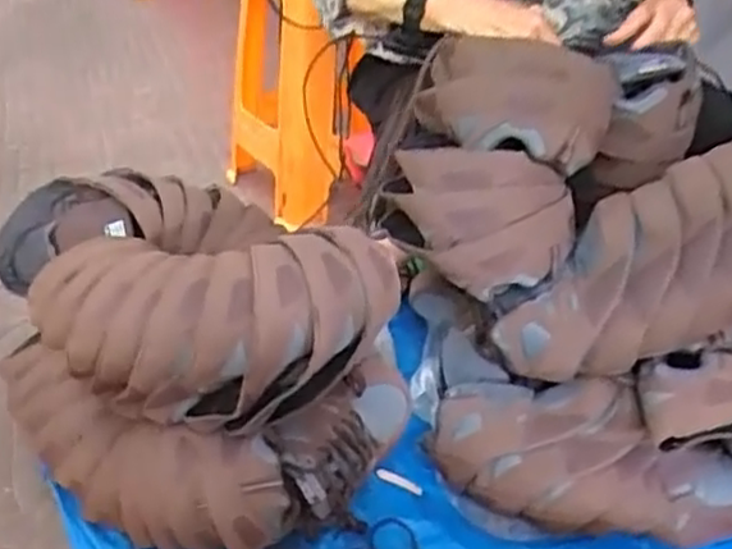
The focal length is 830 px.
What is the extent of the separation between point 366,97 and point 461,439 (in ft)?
1.717

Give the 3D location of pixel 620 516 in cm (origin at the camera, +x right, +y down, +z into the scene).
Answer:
(25.6, 25.2, 90.2)

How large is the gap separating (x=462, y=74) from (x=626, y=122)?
175 mm

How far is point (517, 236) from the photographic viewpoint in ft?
2.804

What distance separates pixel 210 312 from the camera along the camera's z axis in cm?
72.5

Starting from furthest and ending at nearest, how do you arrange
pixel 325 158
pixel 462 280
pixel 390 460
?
pixel 325 158 > pixel 390 460 > pixel 462 280

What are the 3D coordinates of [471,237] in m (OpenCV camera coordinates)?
(0.099, -0.035, 0.861)

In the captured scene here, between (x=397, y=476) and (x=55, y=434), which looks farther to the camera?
(x=397, y=476)

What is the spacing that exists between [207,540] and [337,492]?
0.155 metres

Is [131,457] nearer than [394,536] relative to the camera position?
Yes

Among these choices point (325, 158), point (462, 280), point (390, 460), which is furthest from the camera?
point (325, 158)

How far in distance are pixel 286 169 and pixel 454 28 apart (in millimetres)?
535

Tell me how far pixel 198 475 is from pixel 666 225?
0.496m

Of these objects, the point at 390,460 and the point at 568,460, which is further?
the point at 390,460

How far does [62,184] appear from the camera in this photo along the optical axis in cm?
92.0

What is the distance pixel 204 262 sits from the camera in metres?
0.768

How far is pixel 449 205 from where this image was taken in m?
0.877

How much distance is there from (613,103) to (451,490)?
0.453 meters

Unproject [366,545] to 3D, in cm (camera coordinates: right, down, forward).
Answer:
(0.0, 30.1, 91.1)

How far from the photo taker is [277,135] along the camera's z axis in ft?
4.937

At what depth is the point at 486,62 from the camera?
881mm

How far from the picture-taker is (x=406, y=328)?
1168 mm

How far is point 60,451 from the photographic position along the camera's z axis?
34.13 inches
